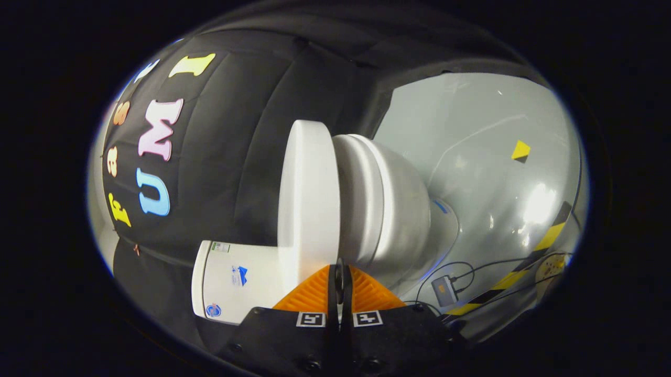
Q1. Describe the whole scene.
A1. A wide fisheye view shows a white toilet on a shiny grey floor, with a gripper with orange fingers in front of it. Behind it hangs a black cloth with colourful letters, including a large "UMI". Black-and-yellow striped tape and some cables are on the floor to the right.

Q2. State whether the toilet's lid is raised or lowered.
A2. The lid appears to be raised.

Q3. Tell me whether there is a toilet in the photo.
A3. Yes, there is a white toilet in view.

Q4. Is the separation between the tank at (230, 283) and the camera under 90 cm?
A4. Yes.

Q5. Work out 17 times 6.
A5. It's 102.

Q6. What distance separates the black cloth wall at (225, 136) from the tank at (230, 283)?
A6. 68.7 cm.

